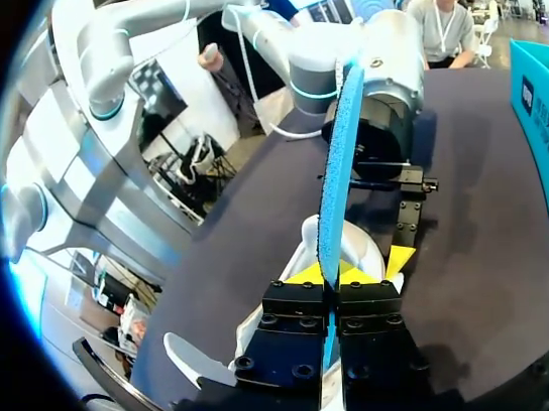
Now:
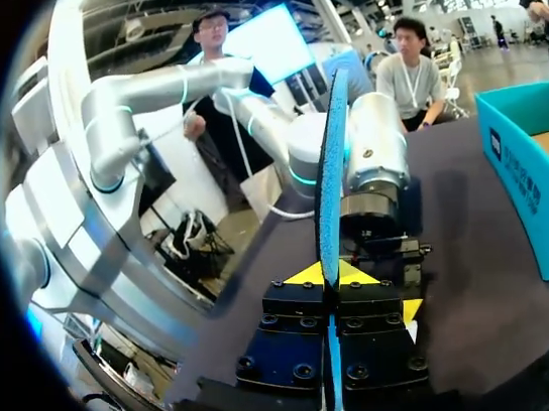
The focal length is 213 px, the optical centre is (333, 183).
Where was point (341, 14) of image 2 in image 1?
out of view
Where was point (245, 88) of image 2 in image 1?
[256, 5]
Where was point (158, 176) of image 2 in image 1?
[171, 104]
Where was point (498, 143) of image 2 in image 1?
[530, 94]
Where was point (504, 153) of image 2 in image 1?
[535, 106]
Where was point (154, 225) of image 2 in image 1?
[162, 151]
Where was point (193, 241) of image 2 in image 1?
[199, 165]
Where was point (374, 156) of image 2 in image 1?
[384, 67]
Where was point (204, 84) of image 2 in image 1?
[209, 2]
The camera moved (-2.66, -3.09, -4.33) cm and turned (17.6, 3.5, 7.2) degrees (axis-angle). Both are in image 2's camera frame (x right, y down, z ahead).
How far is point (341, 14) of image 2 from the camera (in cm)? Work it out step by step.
Match in image 1: out of view, so can't triangulate
Depth by eye ≈ 531.3 cm
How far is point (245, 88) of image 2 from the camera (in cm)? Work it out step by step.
Match in image 1: (256, 5)
Lens distortion: too large to triangulate
Depth by eye ≈ 53.6 cm
